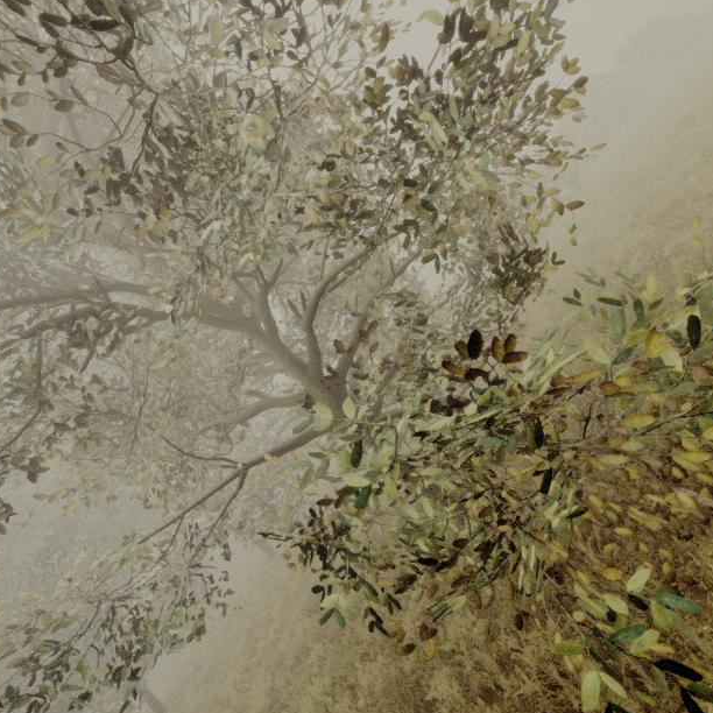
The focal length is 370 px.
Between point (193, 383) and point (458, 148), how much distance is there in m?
7.24

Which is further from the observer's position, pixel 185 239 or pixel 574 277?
pixel 574 277

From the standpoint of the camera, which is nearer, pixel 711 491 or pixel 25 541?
pixel 711 491

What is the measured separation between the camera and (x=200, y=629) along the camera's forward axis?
4431mm

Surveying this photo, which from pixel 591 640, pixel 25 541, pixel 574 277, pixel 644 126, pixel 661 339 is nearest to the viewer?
pixel 661 339

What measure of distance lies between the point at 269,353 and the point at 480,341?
5133 mm

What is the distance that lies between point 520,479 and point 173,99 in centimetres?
371

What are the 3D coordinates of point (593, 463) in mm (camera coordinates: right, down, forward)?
(1302, 585, 2041)

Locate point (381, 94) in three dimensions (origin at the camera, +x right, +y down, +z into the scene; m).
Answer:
(0.16, -1.67, 2.38)

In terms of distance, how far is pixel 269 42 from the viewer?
1963mm

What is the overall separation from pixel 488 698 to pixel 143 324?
6101 millimetres

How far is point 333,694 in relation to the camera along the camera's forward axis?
590cm

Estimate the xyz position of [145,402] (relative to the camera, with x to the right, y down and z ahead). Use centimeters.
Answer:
(-255, 55, 450)

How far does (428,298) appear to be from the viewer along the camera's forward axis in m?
4.10

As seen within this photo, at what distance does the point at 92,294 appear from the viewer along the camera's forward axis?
473 centimetres

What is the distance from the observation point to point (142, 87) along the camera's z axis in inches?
94.5

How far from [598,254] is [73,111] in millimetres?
11846

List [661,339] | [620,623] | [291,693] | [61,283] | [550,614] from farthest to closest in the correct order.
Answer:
[291,693] → [61,283] → [550,614] → [620,623] → [661,339]

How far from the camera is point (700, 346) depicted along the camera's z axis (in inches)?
63.1

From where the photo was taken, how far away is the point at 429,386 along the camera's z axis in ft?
12.3

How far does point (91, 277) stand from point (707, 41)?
25.1 m

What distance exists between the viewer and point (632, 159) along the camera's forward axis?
42.2 feet

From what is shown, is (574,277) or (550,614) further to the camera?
(574,277)
